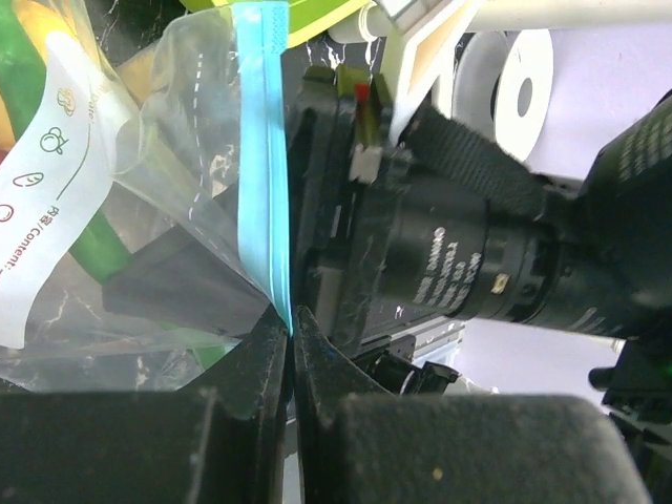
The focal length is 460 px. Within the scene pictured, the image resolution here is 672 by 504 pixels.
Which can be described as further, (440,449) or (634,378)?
(634,378)

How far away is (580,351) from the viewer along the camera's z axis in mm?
782

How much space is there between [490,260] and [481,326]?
2.556ft

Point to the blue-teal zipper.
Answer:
(264, 156)

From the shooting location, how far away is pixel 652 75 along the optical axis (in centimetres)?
67.9

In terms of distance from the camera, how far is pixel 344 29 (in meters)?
0.419

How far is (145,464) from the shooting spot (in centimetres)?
2.9

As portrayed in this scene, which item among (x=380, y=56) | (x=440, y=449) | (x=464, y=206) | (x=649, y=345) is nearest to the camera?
(x=440, y=449)

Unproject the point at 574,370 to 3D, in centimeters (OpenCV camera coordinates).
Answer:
(39.7, 19.8, 78.9)

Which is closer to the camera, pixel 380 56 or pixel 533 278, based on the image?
pixel 533 278

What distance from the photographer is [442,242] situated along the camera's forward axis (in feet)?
0.483

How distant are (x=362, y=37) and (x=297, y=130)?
0.325 m

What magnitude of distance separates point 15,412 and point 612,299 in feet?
0.540

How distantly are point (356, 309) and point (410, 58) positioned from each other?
0.246ft

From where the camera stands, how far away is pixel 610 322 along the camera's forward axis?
15.9cm

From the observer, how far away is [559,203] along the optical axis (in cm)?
15.4

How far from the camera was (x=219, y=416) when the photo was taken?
1.52 inches

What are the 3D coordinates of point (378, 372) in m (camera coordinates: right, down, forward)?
(0.059, 0.170, 0.647)
